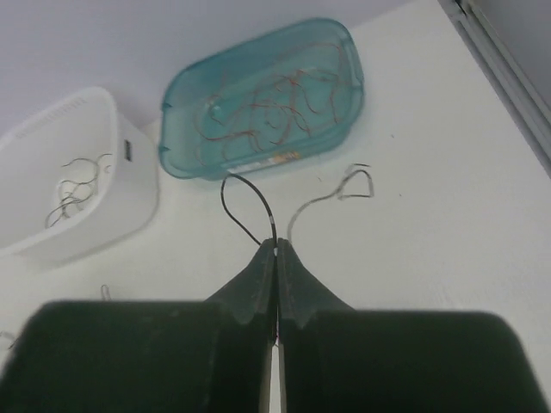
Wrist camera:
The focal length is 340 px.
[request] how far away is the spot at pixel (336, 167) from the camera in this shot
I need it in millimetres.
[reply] 558mm
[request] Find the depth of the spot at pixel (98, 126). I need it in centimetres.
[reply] 70.2cm
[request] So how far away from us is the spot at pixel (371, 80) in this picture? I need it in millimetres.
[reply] 593mm
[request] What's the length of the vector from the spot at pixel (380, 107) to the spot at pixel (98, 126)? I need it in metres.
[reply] 0.567m
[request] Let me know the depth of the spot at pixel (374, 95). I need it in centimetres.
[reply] 58.1cm
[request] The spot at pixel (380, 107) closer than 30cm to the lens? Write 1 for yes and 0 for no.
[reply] 0
